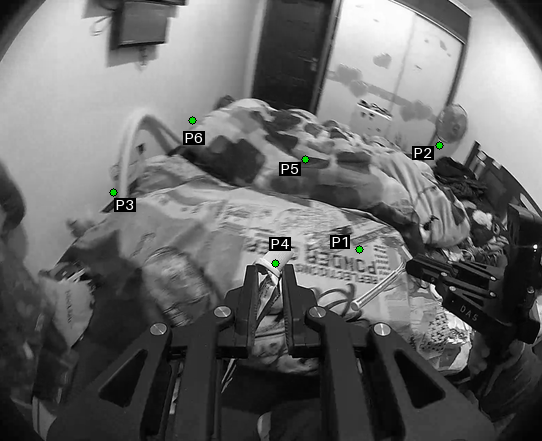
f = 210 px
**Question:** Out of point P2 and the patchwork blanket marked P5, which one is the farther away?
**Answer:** Point P2

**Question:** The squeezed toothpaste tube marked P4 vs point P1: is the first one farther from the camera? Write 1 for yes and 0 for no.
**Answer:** 0

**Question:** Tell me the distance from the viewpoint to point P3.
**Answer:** 1.013 metres

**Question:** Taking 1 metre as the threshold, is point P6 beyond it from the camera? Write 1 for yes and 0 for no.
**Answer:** 1

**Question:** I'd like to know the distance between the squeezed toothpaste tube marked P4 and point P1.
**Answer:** 0.460 metres

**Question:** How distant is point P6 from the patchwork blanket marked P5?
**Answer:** 1.372 metres

